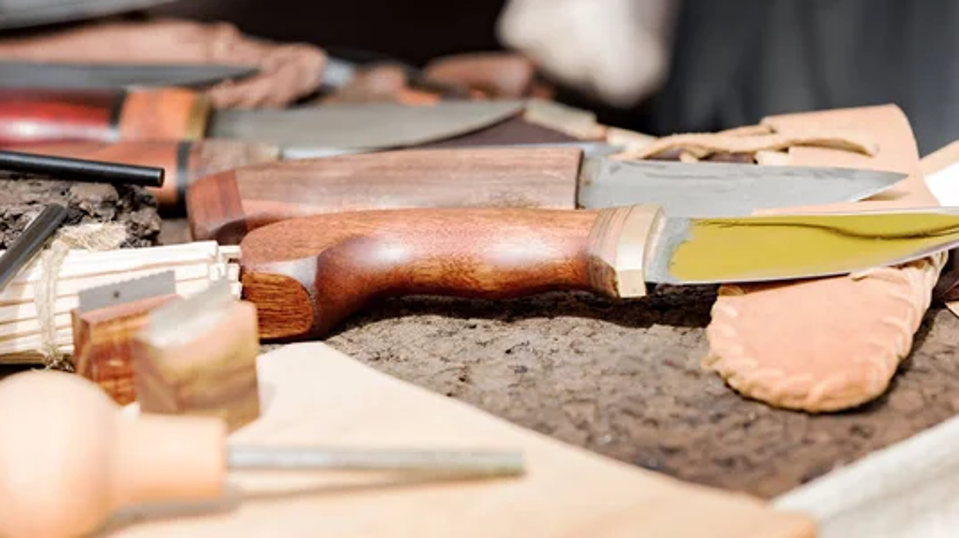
the knife at pixel <563, 253> distance to camera: 53.3 cm
the knife at pixel <563, 253> ↔ the leather piece at pixel <830, 311> distance: 8.2 cm
viewer distance to the leather piece at pixel <830, 311>: 50.3 cm
range the surface at <474, 275> to the surface at <497, 124>: 18.9 cm
camera depth of the surface at <474, 275>: 54.5 cm
camera proximity the surface at <762, 266> vs the surface at <497, 124>: the surface at <762, 266>
the surface at <726, 242> depth value: 52.3 cm
distance from the surface at <726, 242> to the surface at <762, 266>: 1.4 cm
